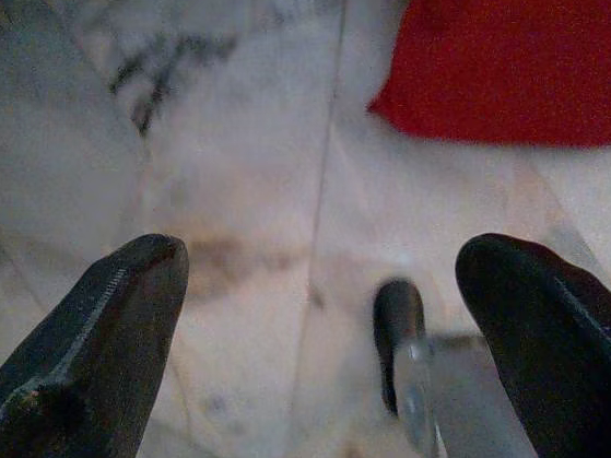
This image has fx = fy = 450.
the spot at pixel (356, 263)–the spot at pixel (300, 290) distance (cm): 9.2
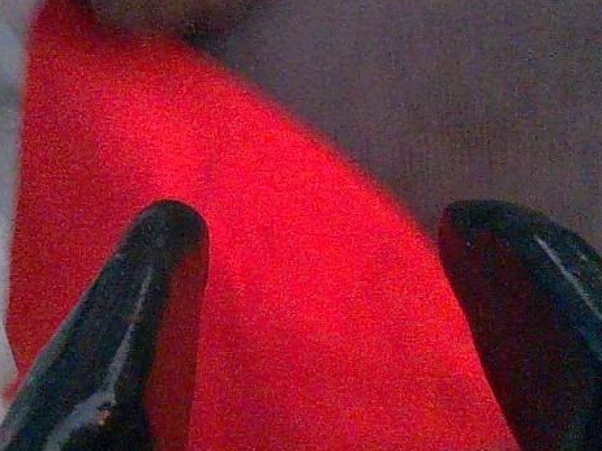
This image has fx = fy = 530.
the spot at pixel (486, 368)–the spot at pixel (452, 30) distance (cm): 23.2
